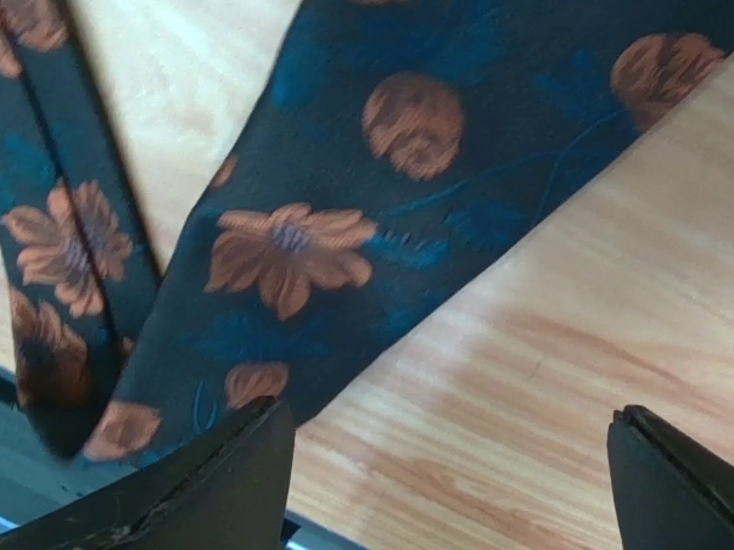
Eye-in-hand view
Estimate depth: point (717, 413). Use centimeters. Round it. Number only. 20
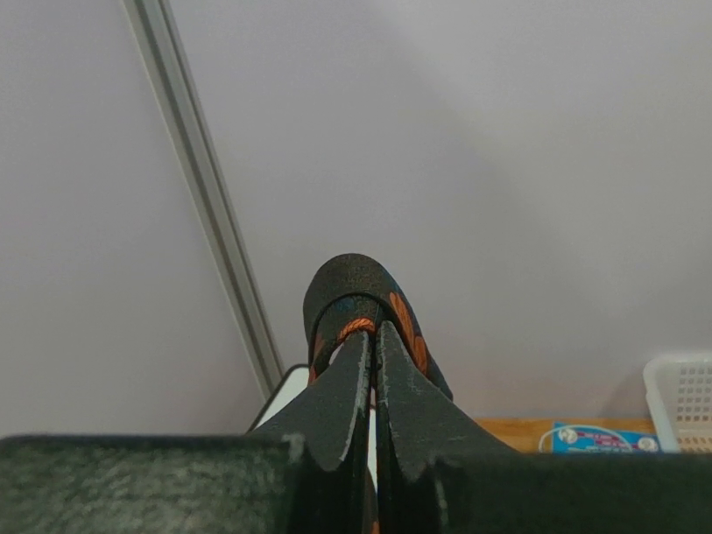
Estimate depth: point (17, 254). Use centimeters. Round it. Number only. 46
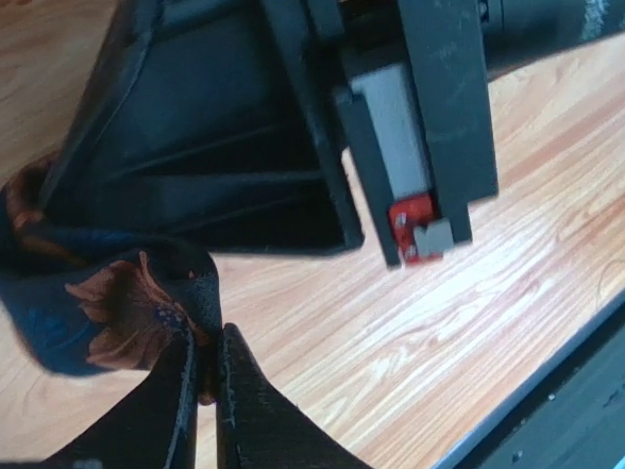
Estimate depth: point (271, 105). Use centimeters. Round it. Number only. 14
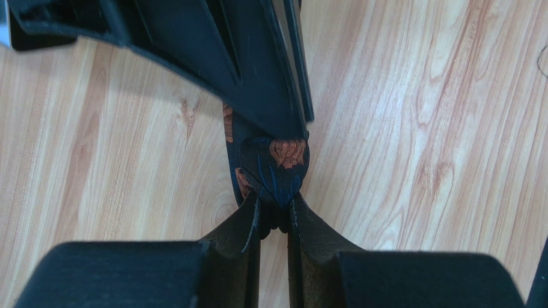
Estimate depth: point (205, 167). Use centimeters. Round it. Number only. 16
